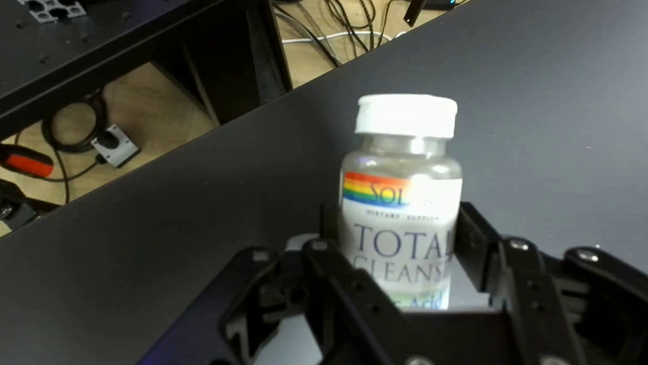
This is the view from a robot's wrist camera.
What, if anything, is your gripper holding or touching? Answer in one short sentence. My gripper is holding a supplement bottle with a white lid.
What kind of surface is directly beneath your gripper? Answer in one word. Table
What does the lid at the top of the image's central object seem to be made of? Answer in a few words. White plastic
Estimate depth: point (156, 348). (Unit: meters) 0.082 m
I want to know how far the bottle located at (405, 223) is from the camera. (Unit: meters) 0.138 m
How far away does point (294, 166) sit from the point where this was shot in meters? 0.264 m
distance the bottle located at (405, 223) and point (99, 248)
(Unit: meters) 0.200 m
